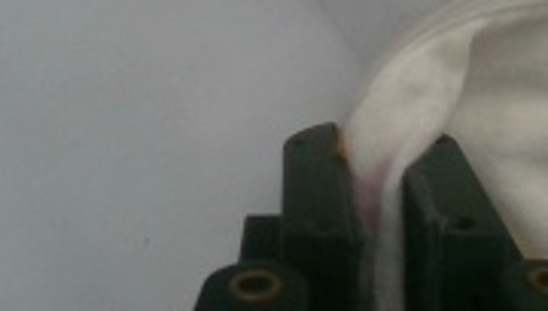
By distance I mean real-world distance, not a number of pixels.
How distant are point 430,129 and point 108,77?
0.269 ft

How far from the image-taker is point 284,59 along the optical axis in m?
0.14

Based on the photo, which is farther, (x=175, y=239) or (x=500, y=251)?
(x=175, y=239)

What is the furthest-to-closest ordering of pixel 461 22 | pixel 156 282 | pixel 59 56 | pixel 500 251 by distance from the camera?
pixel 59 56
pixel 156 282
pixel 461 22
pixel 500 251

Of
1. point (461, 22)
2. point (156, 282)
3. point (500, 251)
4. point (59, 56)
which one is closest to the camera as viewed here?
point (500, 251)

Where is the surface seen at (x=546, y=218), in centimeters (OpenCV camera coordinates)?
(3.7, 0.9, 8.9)

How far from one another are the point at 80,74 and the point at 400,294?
0.310 ft

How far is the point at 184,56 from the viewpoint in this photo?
0.15 meters

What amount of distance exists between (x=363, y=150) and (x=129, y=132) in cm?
6.5

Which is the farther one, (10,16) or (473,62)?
(10,16)

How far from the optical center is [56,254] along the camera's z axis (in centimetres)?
13.8

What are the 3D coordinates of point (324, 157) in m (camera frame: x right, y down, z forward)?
(0.007, 0.000, 0.093)

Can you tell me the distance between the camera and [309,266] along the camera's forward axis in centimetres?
7.6

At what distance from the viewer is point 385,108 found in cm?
9.6

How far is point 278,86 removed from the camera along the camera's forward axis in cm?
14.0

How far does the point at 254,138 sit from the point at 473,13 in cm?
5.7

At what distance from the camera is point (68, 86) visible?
0.15 m

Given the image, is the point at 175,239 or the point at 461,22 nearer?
the point at 461,22

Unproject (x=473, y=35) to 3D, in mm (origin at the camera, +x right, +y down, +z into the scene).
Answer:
(28, -17, 93)

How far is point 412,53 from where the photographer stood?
0.10 metres

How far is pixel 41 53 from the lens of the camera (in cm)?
15.4

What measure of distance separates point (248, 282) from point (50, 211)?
0.08 m
